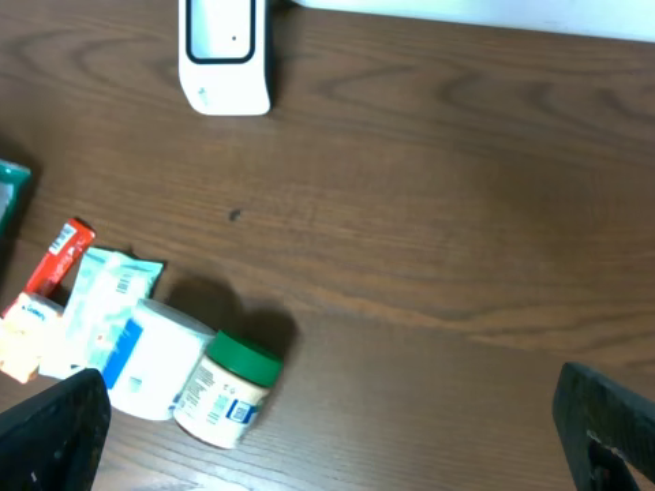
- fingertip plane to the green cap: 225 mm.
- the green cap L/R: Left.
